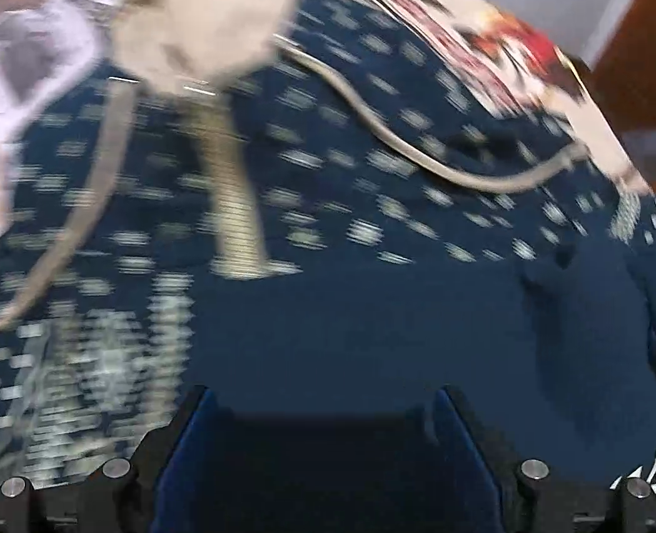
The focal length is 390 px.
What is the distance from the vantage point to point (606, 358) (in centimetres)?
15.1

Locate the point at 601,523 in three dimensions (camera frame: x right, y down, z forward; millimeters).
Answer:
(59, 54, 52)

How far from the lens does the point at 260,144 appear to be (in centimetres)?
17.9

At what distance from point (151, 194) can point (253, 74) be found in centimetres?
7.9

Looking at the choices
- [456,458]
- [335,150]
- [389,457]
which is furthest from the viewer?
[335,150]

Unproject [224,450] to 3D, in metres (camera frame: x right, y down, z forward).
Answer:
(-0.044, 0.078, 0.146)

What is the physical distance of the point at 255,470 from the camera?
0.140 metres

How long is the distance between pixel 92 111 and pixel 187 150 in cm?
7.2

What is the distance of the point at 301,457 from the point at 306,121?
15.7cm

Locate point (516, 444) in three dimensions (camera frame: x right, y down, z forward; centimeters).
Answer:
(8.3, 7.7, 14.1)

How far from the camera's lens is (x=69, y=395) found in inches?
6.40

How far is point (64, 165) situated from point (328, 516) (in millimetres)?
218

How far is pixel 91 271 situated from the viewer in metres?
0.179

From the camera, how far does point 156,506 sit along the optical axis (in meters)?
0.061

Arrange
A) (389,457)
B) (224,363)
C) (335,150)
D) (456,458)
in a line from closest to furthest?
1. (456,458)
2. (389,457)
3. (224,363)
4. (335,150)

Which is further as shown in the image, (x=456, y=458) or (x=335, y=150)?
(x=335, y=150)

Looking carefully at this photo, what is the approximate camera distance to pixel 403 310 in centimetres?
17.2

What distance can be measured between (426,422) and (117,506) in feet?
0.413

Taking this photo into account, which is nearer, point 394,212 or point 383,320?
point 383,320

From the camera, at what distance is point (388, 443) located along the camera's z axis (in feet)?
0.475

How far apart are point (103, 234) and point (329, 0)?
21.7 centimetres

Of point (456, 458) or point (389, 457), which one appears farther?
point (389, 457)

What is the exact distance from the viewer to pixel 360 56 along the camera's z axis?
0.654ft
